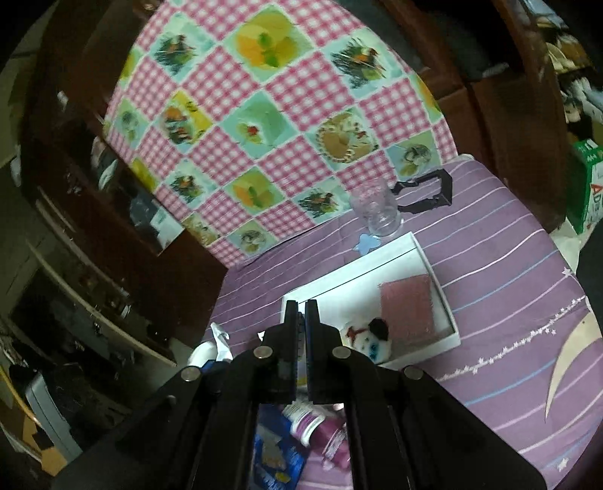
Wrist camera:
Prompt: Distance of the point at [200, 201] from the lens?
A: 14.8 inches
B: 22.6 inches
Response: B

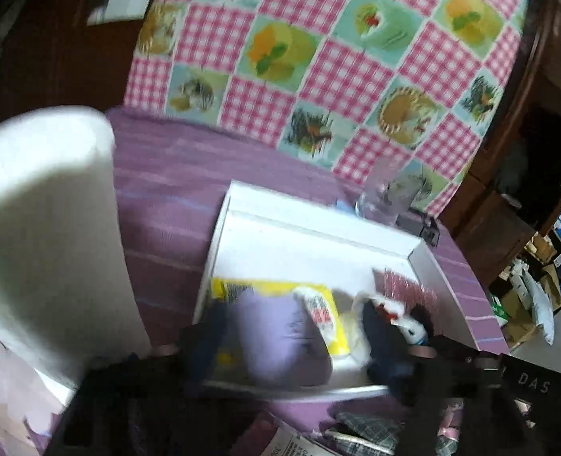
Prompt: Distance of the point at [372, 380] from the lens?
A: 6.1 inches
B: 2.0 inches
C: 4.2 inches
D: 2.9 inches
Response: A

